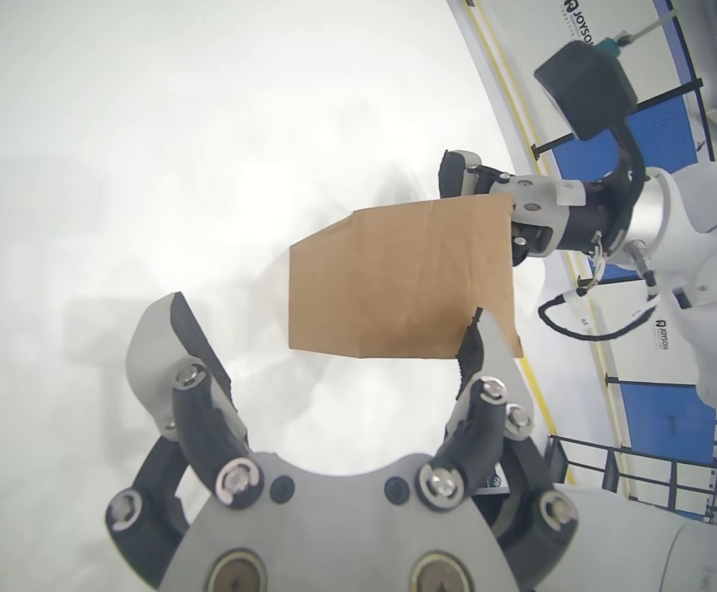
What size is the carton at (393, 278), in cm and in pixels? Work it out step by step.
Real size ≈ 13.5 cm
Edge pixels: (289, 281), (512, 276)
Size in the image = sqrt((512 - 289)^2 + (281 - 276)^2) = 223 px
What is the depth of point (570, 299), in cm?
20.2
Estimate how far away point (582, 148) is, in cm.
214.4
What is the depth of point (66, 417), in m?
0.120
